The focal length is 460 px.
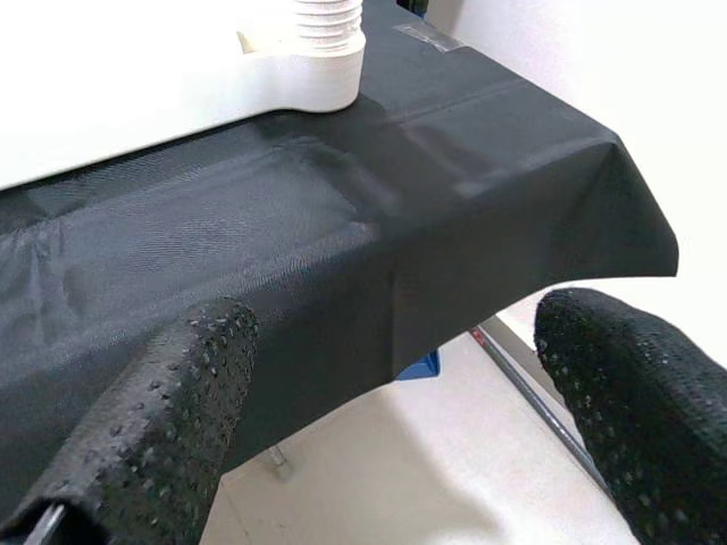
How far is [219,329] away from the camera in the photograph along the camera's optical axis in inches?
3.20

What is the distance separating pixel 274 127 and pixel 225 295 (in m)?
0.143

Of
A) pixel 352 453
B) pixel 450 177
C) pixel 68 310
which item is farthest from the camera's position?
pixel 352 453

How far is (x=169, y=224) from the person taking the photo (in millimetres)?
234

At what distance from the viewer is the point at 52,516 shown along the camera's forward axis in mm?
51

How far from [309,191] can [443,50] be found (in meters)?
0.217

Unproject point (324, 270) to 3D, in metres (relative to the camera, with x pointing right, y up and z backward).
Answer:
(-0.023, 0.002, -0.228)

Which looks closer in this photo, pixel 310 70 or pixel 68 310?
pixel 68 310

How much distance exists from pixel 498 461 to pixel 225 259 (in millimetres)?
759

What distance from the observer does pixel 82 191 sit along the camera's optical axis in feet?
0.813

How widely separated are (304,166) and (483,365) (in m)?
0.796

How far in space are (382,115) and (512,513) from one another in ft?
2.364

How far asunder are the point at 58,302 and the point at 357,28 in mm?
221

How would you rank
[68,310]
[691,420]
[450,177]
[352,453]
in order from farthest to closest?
[352,453]
[450,177]
[68,310]
[691,420]

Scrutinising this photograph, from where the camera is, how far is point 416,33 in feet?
1.343

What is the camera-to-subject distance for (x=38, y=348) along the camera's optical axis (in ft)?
0.602

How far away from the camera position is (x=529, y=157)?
293 mm

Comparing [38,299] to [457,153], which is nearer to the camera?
[38,299]

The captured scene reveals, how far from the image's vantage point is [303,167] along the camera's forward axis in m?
0.271

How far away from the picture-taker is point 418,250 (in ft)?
0.833

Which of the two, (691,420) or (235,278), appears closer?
(691,420)

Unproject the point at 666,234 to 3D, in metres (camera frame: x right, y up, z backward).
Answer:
(0.212, 0.029, -0.334)

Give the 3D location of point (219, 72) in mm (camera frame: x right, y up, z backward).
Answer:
(-89, 119, -272)
